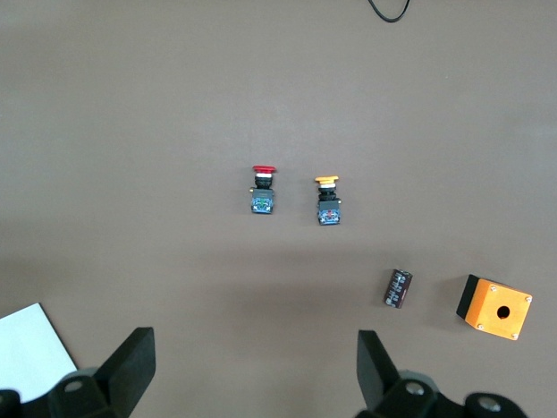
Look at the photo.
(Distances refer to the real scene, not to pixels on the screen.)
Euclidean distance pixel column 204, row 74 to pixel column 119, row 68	0.146 m
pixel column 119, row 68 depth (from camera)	0.591 m
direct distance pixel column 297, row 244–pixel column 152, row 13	0.462 m
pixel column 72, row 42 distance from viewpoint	0.590 m
